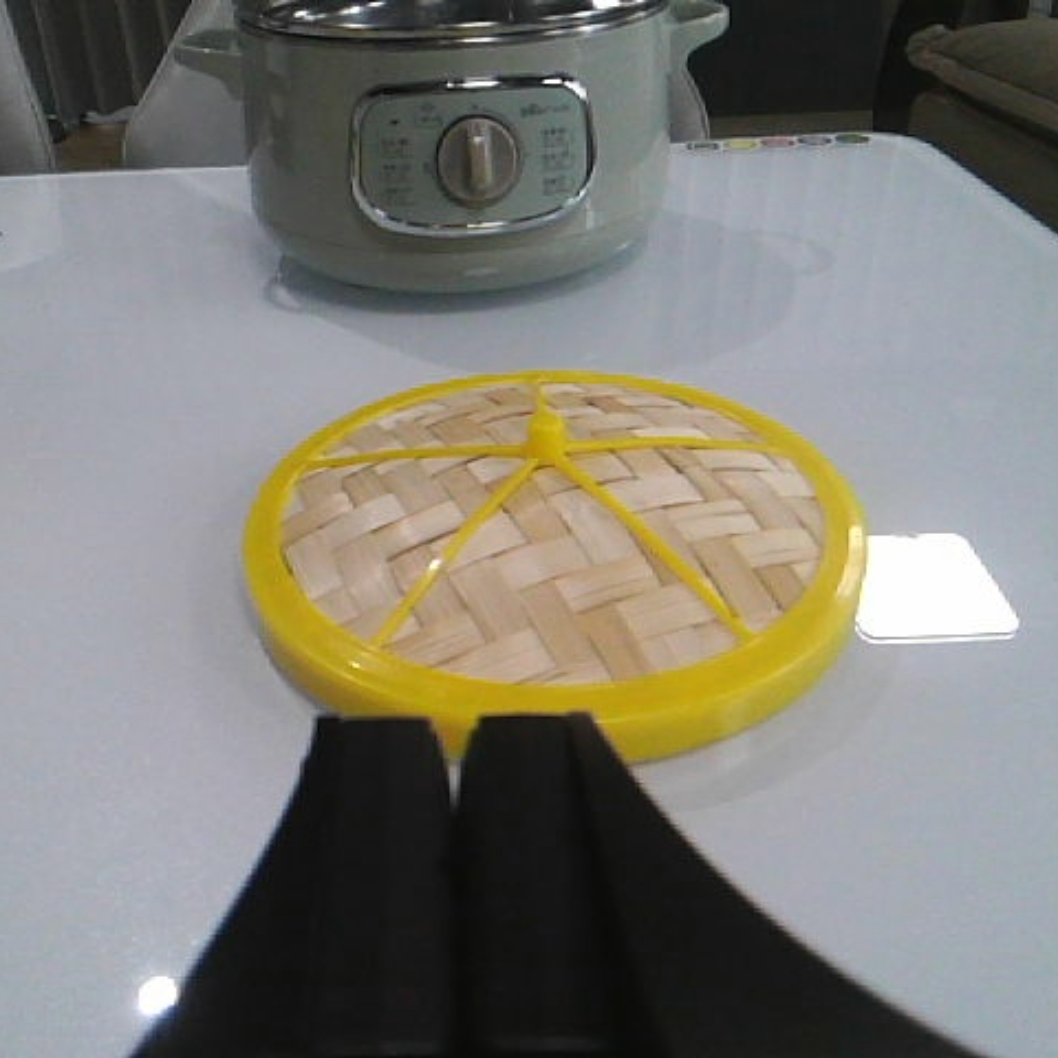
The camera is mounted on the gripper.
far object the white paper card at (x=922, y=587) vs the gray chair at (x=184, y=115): The gray chair
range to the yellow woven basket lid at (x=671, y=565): 0.345 metres
